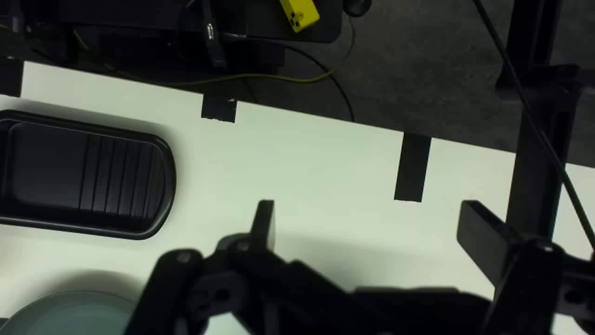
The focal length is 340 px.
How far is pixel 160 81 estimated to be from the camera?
1.18 m

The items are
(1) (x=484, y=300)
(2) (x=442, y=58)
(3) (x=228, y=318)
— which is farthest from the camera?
(2) (x=442, y=58)

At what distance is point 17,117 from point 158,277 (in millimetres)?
488

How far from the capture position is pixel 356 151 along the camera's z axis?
54.6 centimetres

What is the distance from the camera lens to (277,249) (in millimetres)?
546

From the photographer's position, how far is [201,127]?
0.51 m

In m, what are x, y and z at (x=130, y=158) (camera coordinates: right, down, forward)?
(-0.244, -0.015, 0.494)

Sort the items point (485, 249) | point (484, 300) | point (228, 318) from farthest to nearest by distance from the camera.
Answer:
point (228, 318) > point (485, 249) > point (484, 300)

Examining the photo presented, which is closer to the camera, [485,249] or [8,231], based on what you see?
[485,249]

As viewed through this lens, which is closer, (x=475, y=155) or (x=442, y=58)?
(x=475, y=155)

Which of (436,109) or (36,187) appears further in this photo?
(436,109)

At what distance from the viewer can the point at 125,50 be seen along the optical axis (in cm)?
114.4

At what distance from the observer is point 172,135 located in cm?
50.1

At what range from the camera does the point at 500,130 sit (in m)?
1.44

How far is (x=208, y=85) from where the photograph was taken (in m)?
1.25

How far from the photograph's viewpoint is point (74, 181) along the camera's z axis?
487mm

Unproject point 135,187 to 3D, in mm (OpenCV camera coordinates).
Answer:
(-240, 27, 499)

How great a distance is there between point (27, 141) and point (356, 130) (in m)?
0.47

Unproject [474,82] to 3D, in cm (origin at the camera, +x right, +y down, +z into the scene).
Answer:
(71.7, -35.5, 139.4)

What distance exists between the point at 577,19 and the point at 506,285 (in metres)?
1.78

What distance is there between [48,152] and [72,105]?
75 millimetres

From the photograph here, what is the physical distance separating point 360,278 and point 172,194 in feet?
1.09

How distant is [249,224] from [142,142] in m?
0.20
